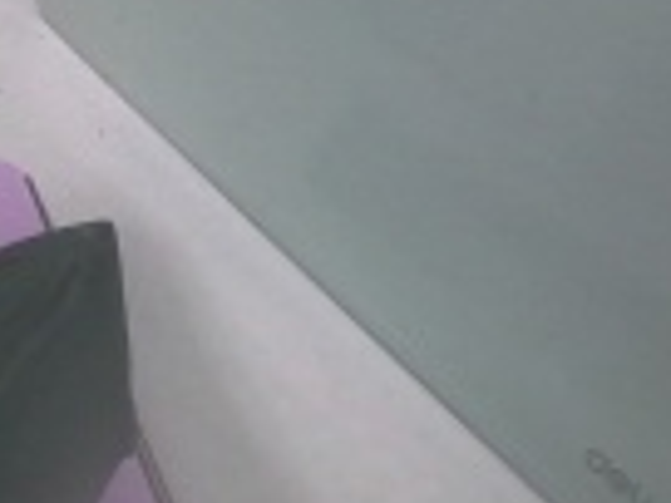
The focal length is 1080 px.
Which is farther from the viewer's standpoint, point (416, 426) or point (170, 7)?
point (170, 7)

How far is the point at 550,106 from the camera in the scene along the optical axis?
0.14 metres

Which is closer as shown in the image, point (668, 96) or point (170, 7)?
point (668, 96)

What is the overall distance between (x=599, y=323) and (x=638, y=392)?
0.036ft

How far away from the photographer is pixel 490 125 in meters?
0.16

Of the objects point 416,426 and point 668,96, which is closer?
point 668,96

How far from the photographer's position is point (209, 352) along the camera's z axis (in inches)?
7.92

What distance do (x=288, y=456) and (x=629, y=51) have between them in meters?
0.09

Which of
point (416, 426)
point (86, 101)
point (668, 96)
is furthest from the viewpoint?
point (86, 101)

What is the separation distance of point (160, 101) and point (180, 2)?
0.03m

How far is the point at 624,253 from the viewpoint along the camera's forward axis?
142mm

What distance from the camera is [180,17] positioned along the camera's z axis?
218 mm

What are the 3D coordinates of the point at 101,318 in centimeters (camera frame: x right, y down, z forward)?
(-1.9, 0.6, 9.4)

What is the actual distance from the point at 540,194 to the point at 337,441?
0.06 metres

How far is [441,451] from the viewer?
180 millimetres

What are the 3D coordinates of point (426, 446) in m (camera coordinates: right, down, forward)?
(0.016, 0.033, 0.181)

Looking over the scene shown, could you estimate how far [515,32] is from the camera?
0.481 feet

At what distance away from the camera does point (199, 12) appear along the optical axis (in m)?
0.21

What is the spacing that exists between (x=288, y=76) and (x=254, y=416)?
0.197 ft

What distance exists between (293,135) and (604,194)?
7.2 centimetres

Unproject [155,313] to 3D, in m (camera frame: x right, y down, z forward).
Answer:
(-0.033, 0.011, 0.209)

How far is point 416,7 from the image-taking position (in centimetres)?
16.1

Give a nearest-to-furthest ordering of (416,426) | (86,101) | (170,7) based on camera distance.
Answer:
(416,426) → (170,7) → (86,101)
